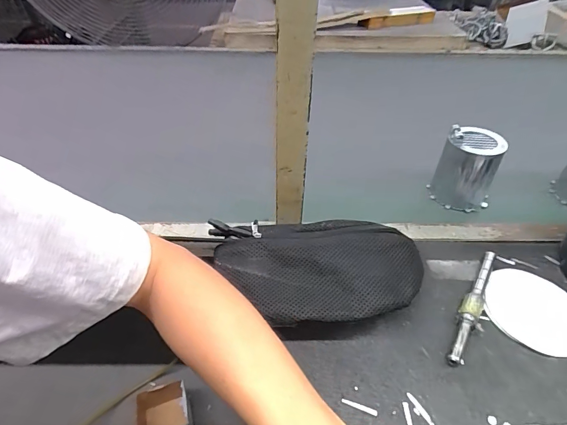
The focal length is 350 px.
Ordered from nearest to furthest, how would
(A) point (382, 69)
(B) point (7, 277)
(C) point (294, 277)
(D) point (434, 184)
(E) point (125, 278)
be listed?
(B) point (7, 277)
(E) point (125, 278)
(C) point (294, 277)
(D) point (434, 184)
(A) point (382, 69)

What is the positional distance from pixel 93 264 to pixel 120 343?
3.650 ft

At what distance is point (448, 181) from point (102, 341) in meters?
1.185

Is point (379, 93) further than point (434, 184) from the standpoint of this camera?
Yes

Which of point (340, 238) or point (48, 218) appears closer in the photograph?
point (48, 218)

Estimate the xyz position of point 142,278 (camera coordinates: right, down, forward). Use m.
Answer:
(-0.112, 0.053, 0.280)

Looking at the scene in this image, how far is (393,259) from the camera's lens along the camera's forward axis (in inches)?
17.02

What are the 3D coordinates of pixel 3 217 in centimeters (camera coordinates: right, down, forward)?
(-16.8, 0.3, 21.1)

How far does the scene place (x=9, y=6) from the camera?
161.2 cm

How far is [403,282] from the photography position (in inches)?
16.56

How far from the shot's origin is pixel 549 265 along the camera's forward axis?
0.509 meters

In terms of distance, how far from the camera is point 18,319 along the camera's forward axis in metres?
0.249

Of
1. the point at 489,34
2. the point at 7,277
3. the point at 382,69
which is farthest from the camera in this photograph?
the point at 489,34

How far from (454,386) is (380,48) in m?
1.120

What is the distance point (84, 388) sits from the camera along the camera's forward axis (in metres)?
1.037

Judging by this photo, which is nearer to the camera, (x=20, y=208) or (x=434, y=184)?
(x=20, y=208)

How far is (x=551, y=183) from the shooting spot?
669mm

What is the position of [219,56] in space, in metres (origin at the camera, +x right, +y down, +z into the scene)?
(-0.221, -0.539, 1.209)

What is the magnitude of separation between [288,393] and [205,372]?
7.1 cm

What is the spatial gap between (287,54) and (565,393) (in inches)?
18.53

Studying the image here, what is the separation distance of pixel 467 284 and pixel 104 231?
0.453 meters

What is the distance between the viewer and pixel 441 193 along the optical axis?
60.7cm

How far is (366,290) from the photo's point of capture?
40.9cm
